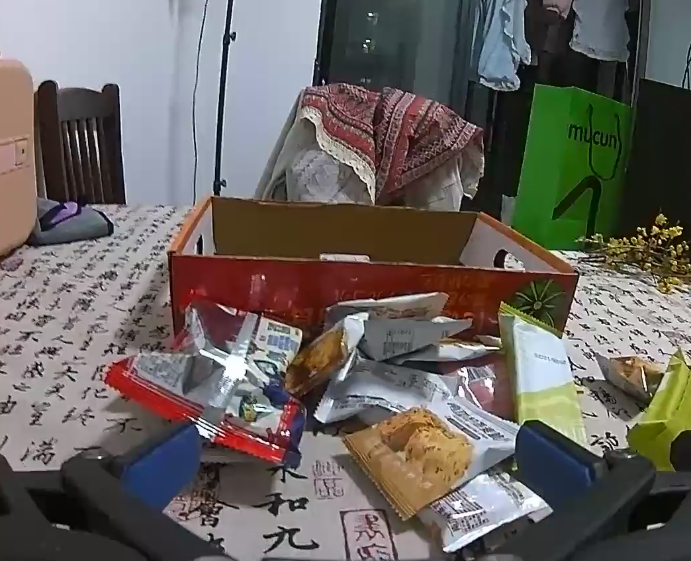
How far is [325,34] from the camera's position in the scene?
1.951 m

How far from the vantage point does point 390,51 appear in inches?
80.99

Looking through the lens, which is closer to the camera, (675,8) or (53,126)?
(53,126)

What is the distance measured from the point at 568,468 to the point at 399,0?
7.539 feet

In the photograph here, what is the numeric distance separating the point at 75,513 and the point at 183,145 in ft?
6.502

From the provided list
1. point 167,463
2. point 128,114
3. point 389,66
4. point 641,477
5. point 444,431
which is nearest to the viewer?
point 641,477

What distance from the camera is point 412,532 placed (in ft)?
0.673

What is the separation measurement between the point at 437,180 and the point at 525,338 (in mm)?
1153

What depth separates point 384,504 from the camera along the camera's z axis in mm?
223

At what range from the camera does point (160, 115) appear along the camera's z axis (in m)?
1.707

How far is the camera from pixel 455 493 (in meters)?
0.214

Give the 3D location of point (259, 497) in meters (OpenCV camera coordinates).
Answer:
(-0.043, 0.105, 0.222)

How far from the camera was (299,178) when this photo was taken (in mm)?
1295

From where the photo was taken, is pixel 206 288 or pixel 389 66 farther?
pixel 389 66

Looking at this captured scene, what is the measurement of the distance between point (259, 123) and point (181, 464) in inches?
75.51

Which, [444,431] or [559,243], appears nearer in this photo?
[444,431]

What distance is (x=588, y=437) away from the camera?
11.19 inches

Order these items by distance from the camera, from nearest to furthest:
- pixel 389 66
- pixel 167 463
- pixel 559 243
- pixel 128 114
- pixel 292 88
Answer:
1. pixel 167 463
2. pixel 559 243
3. pixel 128 114
4. pixel 292 88
5. pixel 389 66

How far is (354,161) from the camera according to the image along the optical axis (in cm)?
126.7

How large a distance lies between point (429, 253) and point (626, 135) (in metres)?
0.463

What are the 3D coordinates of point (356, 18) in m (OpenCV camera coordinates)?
(0.041, -1.159, 1.971)

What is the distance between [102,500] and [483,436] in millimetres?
209

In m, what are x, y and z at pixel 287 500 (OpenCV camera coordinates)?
(-0.029, 0.106, 0.222)
